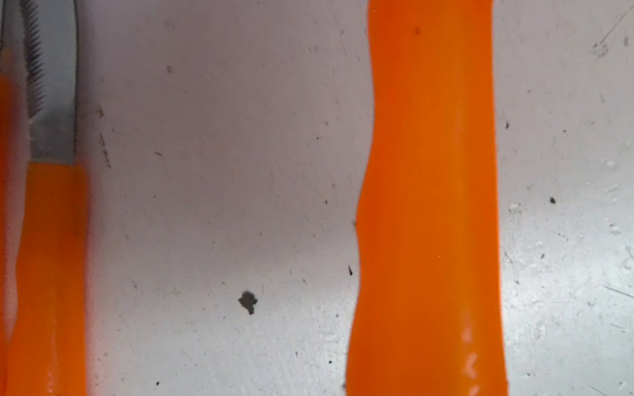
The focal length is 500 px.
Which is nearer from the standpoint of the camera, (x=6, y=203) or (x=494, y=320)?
(x=494, y=320)

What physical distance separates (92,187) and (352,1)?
0.101 meters

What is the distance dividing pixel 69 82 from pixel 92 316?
0.073m

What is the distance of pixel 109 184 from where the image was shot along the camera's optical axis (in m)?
0.180

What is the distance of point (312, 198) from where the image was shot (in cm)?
17.1

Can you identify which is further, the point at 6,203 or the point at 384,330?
the point at 6,203

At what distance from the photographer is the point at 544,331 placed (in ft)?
0.546

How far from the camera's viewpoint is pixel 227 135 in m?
0.172

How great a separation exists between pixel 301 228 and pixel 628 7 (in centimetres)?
12.6

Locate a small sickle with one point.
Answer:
(430, 183)

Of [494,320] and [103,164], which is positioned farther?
[103,164]

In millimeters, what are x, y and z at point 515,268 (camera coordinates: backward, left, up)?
(-164, -71, -23)

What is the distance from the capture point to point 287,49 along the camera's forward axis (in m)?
0.164

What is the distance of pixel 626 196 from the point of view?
0.507ft

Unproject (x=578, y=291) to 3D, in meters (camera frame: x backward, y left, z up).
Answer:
(-0.162, -0.094, -0.031)

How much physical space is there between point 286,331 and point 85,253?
70mm

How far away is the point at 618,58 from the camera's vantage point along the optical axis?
5.85 inches

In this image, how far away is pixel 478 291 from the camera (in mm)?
73
